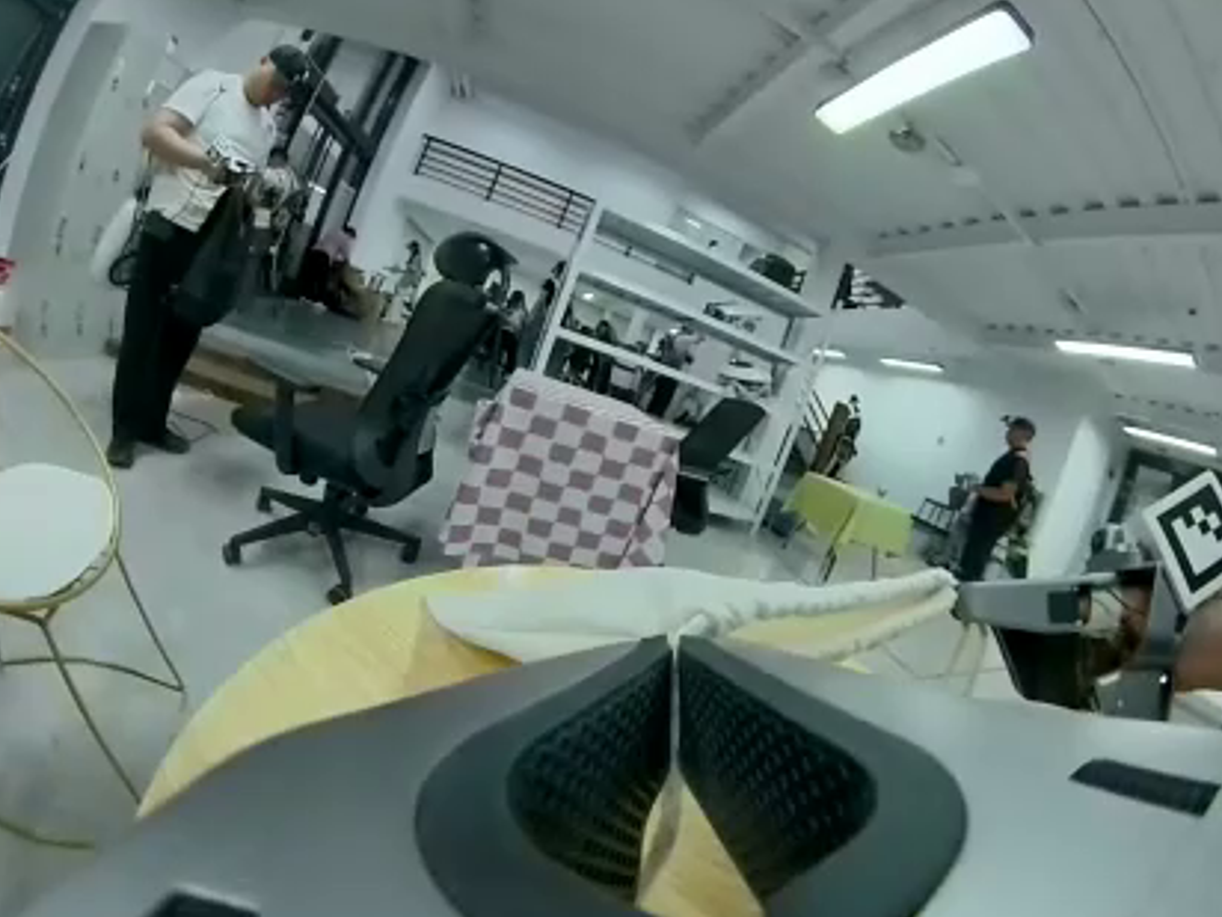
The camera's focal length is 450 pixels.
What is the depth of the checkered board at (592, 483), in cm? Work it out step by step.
Physical size ≈ 68.3 cm
Endpoints: (470, 466), (672, 495)
Size in the image = √((672 - 470)² + (495 - 466)²) = 204 px
Distance = focal length · physical size / size in the image = 450 · 68.3 / 204 = 150.7 cm
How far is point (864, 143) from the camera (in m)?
2.602
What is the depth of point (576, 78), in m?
2.916
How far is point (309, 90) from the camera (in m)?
3.454
